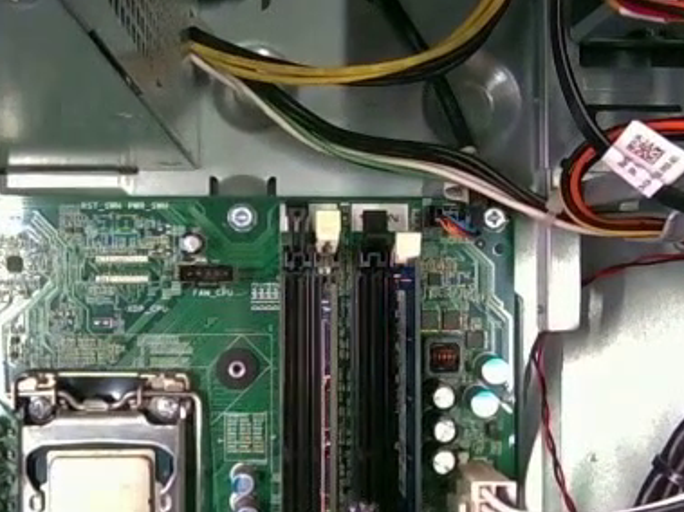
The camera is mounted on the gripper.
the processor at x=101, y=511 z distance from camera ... 194mm.
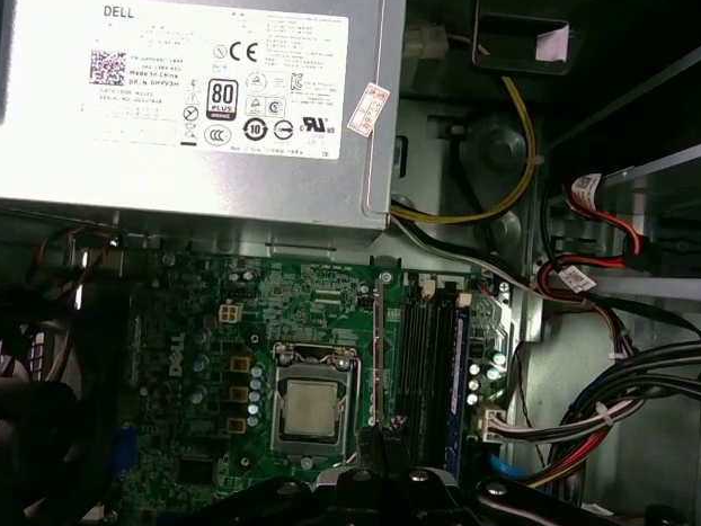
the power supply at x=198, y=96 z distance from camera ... 132mm.
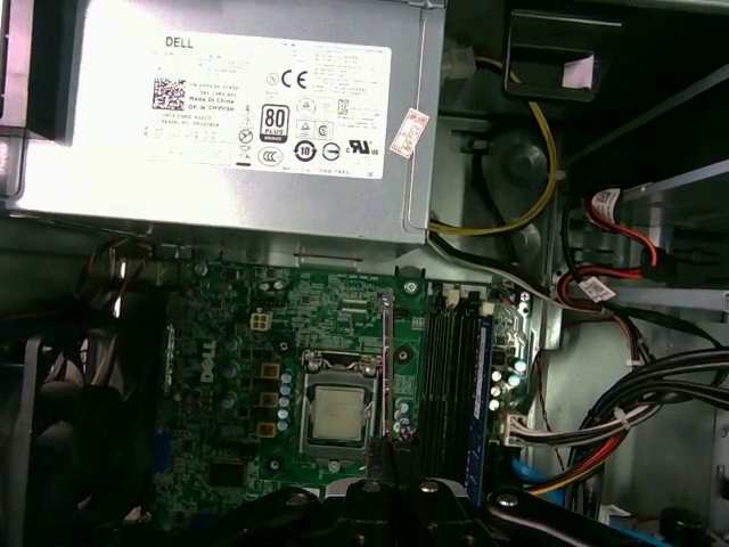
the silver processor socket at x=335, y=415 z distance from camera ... 280mm.
